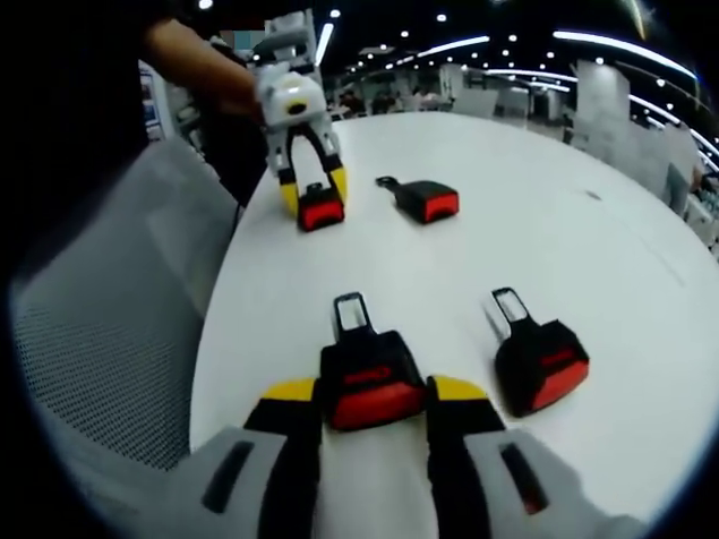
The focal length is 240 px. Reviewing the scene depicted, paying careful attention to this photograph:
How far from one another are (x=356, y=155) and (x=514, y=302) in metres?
0.484

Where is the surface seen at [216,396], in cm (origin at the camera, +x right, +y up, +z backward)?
(-9.8, -8.6, -12.5)

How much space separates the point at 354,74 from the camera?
175.98 inches

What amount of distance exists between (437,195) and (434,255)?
68 millimetres

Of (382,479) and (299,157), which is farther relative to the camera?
(299,157)

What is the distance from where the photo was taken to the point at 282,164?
274 millimetres

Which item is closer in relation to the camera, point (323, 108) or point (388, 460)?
point (388, 460)

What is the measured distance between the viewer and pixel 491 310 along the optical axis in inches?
5.86

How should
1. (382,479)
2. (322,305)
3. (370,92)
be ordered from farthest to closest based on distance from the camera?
(370,92) → (322,305) → (382,479)

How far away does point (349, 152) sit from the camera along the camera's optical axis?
1.809ft

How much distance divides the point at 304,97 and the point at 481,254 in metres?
0.253

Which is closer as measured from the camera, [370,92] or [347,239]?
[347,239]

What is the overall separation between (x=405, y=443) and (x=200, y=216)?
1.082 ft

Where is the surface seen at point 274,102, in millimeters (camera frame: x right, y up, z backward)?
(-97, 188, -209)

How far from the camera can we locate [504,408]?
0.097 meters

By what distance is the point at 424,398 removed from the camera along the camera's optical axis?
98 mm

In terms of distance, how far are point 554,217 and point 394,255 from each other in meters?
0.227

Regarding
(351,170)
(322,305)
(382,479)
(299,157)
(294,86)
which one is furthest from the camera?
(299,157)

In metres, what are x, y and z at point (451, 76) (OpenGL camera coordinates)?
(2.153, 4.683, -4.028)

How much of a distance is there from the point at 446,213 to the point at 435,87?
20.807 feet

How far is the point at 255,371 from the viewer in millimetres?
139

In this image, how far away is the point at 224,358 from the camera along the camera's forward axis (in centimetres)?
14.9

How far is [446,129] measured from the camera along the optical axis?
729 millimetres
